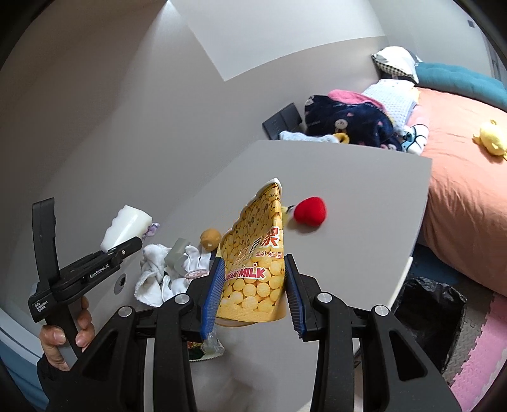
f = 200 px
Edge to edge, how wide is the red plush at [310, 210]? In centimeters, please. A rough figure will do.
5 centimeters
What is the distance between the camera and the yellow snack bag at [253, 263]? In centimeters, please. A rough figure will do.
11 centimeters
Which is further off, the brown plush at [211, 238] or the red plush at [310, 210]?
The brown plush
